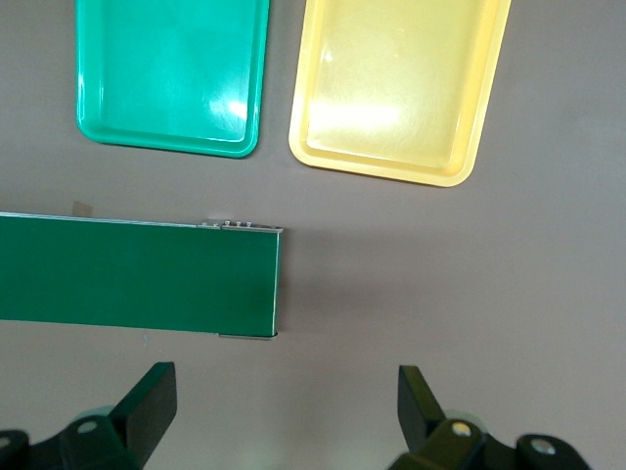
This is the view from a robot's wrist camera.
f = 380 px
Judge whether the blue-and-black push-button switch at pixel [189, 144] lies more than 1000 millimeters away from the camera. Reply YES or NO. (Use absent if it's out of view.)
absent
What's the camera's distance to the surface at [469, 390]?
629 millimeters
From this vantage point, how far off is the yellow tray at pixel [401, 88]? (Use absent if it's out of view.)
541 millimeters
What's the distance to the surface at [426, 373] from the camera position?
623 millimeters
